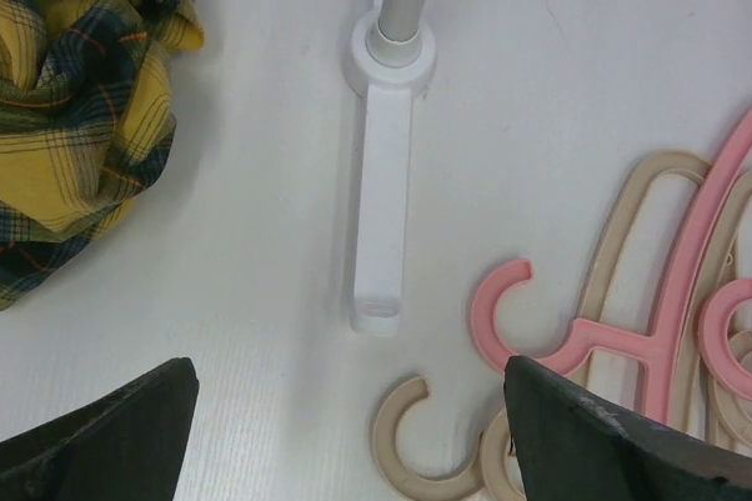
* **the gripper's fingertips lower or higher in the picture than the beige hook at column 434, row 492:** higher
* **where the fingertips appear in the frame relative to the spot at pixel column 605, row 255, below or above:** below
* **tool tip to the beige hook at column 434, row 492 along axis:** 1.4 inches
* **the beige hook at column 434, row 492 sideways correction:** right: 1.9 inches
